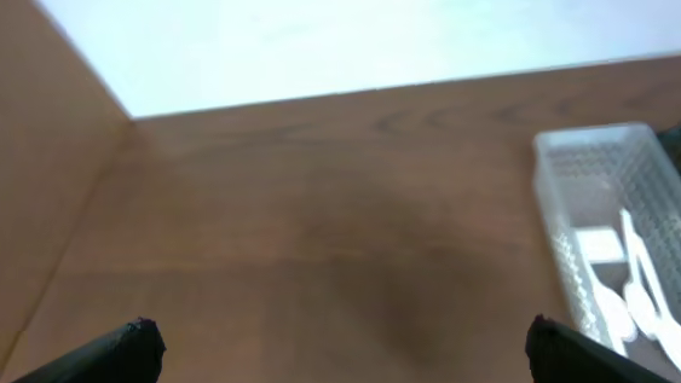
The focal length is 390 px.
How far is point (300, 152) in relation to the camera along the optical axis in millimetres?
665

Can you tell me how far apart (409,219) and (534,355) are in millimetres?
459

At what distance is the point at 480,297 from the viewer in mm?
463

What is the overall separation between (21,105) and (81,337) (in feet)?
1.171

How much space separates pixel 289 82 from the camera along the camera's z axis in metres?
0.737

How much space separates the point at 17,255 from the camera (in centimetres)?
55.9

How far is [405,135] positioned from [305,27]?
0.243 metres

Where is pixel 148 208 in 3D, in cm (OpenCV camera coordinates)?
(-32.2, 2.8, 65.4)

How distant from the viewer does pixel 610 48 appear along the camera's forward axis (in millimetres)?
649

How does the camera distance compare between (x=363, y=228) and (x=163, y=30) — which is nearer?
(x=363, y=228)

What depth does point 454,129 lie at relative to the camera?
0.634 meters

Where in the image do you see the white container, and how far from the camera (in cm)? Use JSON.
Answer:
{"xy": [590, 146], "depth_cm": 49.1}

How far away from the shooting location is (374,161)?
2.046ft

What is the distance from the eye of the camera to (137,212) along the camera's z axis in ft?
2.141

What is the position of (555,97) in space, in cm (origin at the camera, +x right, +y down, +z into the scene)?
(34.8, -15.3, 63.6)

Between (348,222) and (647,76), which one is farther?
(647,76)

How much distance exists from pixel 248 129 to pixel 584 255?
562 mm

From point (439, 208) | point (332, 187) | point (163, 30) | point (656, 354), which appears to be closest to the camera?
point (656, 354)
